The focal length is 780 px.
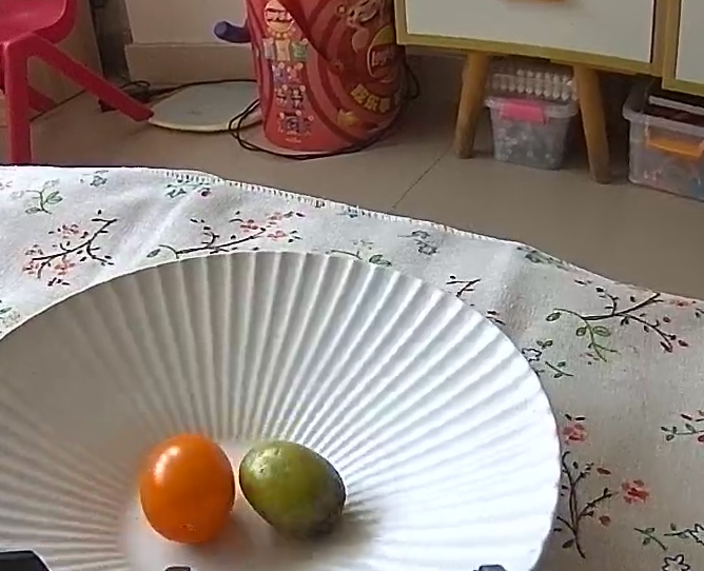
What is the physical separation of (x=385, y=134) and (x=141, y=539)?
1.123 meters

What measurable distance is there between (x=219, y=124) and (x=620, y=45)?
72.6cm

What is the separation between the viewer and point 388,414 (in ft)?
0.863

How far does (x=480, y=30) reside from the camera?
3.484 feet

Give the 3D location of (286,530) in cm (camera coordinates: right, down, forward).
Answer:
(-2.0, 7.3, 22.7)

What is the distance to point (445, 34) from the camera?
3.568ft

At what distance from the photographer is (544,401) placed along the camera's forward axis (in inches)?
9.12

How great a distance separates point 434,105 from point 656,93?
0.399 m

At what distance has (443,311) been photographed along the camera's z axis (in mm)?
278

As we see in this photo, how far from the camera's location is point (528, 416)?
0.231m

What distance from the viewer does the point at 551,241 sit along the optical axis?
102.0 centimetres

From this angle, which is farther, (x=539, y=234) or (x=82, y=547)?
(x=539, y=234)

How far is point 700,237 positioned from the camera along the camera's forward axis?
100.9 cm

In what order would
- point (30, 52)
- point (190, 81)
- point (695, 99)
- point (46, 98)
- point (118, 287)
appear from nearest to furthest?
point (118, 287) → point (695, 99) → point (30, 52) → point (46, 98) → point (190, 81)

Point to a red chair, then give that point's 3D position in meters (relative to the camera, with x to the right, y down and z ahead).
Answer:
(14, 0), at (-0.640, -0.572, 1.351)

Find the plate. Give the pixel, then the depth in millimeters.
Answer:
[46,399], 267 millimeters

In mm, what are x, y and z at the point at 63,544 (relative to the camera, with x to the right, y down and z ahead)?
(-92, 80, 228)

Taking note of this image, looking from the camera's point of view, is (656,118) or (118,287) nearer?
(118,287)

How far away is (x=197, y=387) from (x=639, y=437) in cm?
16.5
